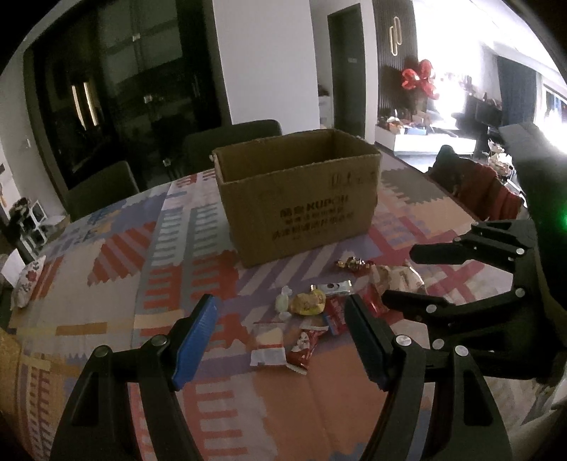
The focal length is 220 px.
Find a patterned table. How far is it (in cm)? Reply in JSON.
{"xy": [106, 284], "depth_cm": 33.9}
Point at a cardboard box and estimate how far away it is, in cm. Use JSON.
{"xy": [301, 206], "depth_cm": 28.8}
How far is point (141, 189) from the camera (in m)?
1.431
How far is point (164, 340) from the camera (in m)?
0.075
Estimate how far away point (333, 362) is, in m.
0.222
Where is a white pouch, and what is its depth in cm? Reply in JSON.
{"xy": [269, 346], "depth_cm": 23.5}
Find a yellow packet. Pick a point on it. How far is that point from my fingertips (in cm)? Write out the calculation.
Where the fingertips would meet: at (280, 298), depth ≈ 13.1 cm
Yellow packet: at (309, 303), depth ≈ 26.9 cm
Ahead = object depth - fingertip depth = 26.9 - 13.1 = 13.8 cm
Right of the fingertips ≈ 3.6 cm
Down from the fingertips ≈ 4.4 cm
Distance = √(ahead² + right² + down²) = √(13.8² + 3.6² + 4.4²) = 14.9 cm
